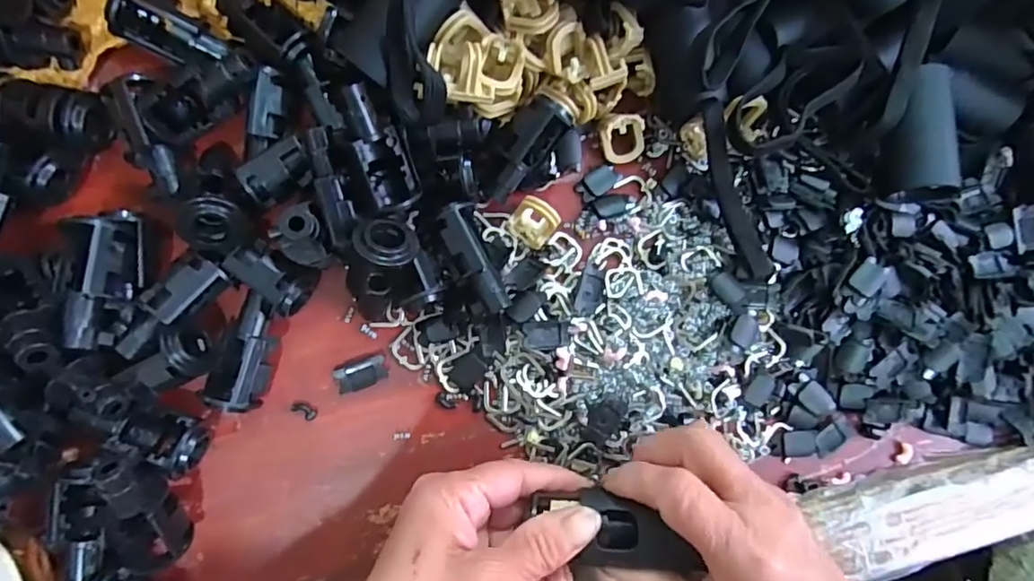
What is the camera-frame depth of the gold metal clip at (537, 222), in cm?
27.3
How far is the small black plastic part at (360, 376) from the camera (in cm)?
26.8
